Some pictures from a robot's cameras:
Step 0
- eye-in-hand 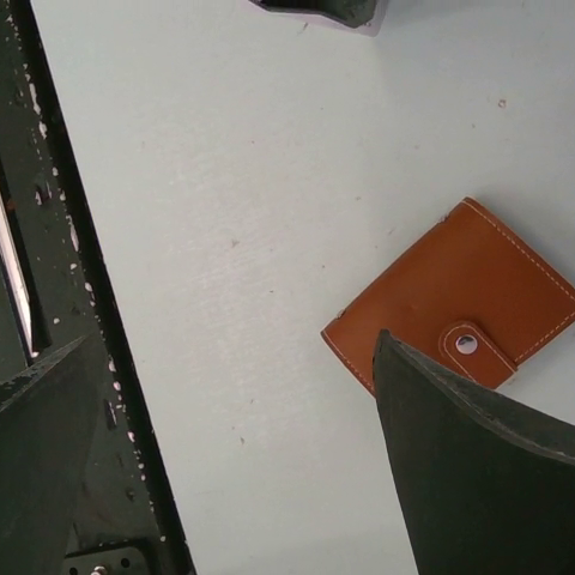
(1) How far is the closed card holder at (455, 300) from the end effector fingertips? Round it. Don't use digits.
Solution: fifteen centimetres
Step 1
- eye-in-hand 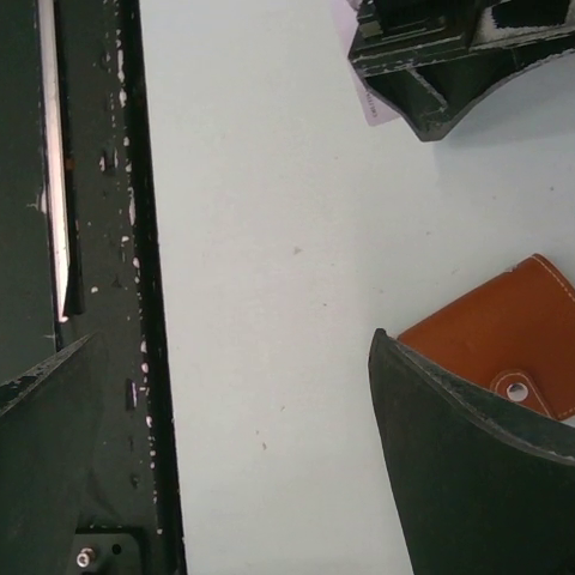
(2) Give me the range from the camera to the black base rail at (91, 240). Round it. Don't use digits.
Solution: thirty-four centimetres
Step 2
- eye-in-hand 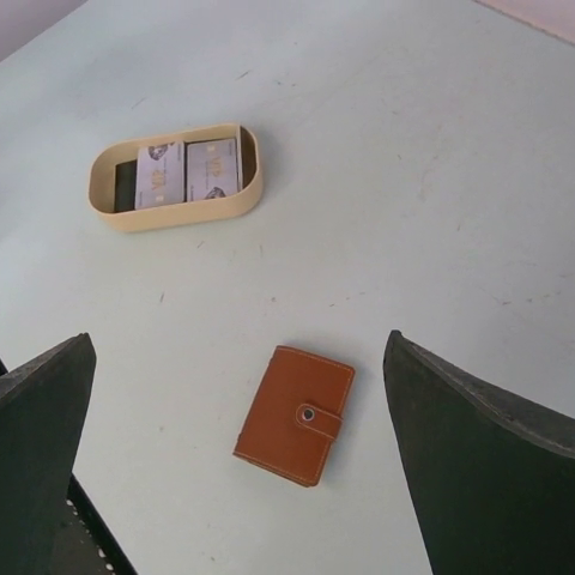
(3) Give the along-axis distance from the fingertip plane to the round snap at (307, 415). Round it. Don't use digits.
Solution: eleven centimetres
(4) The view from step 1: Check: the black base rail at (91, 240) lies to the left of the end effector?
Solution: yes
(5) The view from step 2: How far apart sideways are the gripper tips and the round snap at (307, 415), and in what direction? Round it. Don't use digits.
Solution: six centimetres to the right
